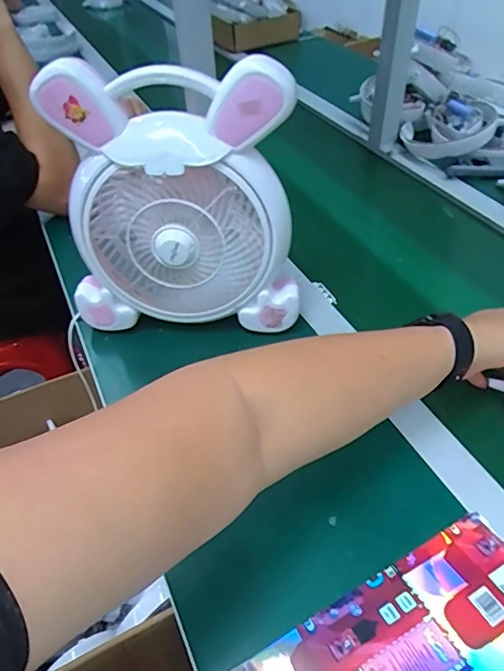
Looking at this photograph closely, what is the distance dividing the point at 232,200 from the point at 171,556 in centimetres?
32.3

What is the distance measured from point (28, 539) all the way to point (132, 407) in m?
0.096

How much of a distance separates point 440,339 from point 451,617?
204 mm

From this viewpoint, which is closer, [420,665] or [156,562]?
[156,562]

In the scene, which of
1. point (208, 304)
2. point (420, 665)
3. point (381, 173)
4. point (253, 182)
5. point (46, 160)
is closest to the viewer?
point (420, 665)

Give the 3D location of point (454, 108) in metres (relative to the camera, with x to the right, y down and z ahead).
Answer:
(0.344, -0.386, 0.833)

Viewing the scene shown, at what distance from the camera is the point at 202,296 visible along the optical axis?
537 millimetres

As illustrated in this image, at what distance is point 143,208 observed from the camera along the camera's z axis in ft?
1.508

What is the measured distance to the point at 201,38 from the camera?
64.5 centimetres

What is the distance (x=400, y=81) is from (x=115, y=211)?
569mm

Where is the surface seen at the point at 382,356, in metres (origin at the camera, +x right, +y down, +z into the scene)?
(0.096, 0.016, 0.359)

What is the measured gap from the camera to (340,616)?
0.359m

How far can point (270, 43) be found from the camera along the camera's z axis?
4.071ft

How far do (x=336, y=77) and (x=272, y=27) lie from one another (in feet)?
0.811

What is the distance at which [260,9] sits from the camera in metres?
1.176

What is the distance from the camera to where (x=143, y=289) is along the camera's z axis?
0.575 m

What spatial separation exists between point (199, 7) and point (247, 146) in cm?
29.9

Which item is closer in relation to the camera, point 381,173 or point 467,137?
point 467,137

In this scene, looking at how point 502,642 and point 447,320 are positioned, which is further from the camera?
point 447,320

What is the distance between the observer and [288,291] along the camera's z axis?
53.5 cm

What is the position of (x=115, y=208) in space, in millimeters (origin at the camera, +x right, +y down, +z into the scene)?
(-130, -122, 470)

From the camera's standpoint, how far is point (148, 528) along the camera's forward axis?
231 millimetres

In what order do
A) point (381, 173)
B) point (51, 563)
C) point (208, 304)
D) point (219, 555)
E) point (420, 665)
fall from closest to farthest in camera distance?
point (51, 563) → point (420, 665) → point (219, 555) → point (208, 304) → point (381, 173)
